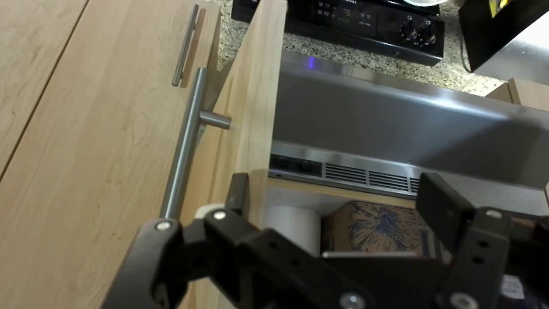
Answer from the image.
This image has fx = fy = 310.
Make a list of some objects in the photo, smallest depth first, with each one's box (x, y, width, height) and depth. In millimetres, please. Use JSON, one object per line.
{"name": "wooden cabinet door", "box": [0, 0, 220, 309], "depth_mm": 496}
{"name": "wooden cabinet door", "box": [0, 0, 87, 177], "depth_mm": 554}
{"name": "stainless steel range hood", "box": [269, 52, 280, 163], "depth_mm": 562}
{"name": "brown cardboard box", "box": [321, 201, 130, 60], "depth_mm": 594}
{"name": "white paper towel roll", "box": [264, 206, 57, 51], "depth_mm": 700}
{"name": "black stove", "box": [232, 0, 213, 66], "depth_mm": 1099}

